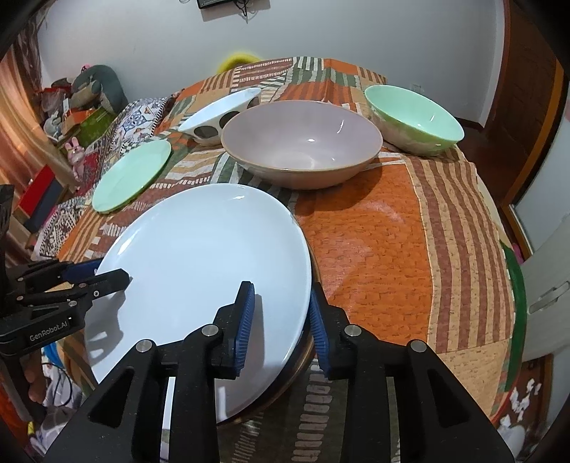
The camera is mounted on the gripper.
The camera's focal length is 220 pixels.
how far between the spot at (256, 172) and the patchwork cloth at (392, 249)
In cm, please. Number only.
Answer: 12.4
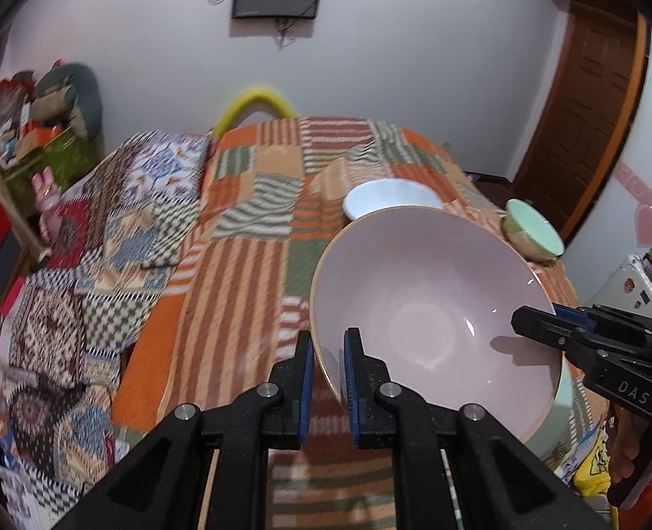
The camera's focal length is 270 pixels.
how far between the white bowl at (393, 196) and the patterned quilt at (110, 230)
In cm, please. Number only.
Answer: 62.0
